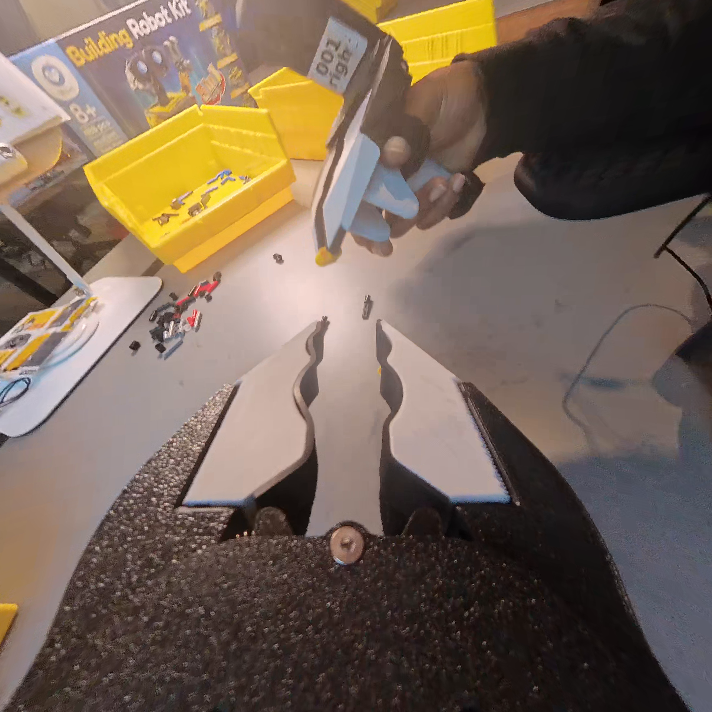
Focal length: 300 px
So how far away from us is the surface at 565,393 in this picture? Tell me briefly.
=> 0.178 meters or so.
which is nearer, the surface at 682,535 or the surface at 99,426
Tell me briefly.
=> The surface at 682,535, I think.
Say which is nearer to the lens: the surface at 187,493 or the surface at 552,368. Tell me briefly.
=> Should be the surface at 187,493.
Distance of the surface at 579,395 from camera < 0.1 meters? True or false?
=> False
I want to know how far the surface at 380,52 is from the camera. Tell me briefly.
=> 0.183 meters or so.
